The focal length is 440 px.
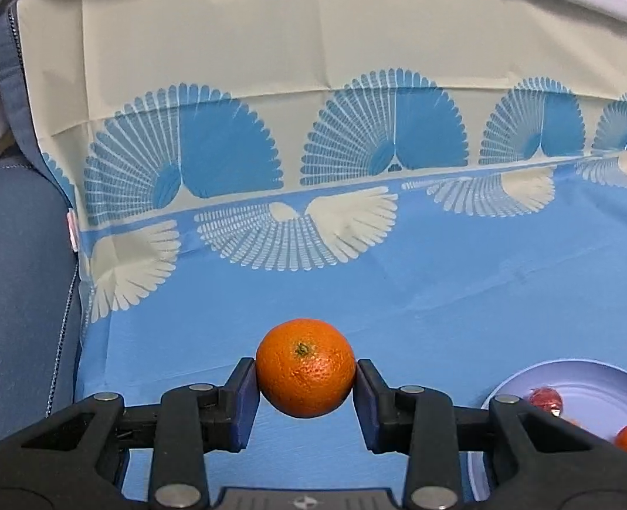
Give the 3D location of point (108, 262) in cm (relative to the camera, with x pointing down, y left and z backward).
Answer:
(0.9, 27.1, -53.5)

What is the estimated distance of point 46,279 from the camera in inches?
15.43

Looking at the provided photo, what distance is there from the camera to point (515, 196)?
61.3cm

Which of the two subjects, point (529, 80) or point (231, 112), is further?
point (529, 80)

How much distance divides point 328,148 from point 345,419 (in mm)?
385

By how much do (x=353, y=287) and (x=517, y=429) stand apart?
0.402 meters

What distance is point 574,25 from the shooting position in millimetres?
634

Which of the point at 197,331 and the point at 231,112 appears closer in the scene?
the point at 197,331

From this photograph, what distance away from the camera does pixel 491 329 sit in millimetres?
407

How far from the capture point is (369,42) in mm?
562

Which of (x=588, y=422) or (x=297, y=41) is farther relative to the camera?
(x=297, y=41)

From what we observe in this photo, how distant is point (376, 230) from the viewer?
559 mm

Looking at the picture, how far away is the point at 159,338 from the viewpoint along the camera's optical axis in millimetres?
433

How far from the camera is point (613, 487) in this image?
5.2 centimetres

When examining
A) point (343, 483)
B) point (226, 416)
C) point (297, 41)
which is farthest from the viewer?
point (297, 41)

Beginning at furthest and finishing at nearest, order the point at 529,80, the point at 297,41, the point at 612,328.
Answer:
the point at 529,80, the point at 297,41, the point at 612,328

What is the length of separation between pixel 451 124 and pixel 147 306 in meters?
0.514

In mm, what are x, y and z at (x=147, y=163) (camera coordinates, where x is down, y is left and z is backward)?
(-118, 213, -525)

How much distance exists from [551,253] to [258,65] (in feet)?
1.471

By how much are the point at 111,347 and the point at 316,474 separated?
256 millimetres

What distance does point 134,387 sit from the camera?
0.372 meters

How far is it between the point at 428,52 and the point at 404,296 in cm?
37.9

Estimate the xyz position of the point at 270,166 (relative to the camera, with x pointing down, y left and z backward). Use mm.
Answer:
(-120, 58, -586)
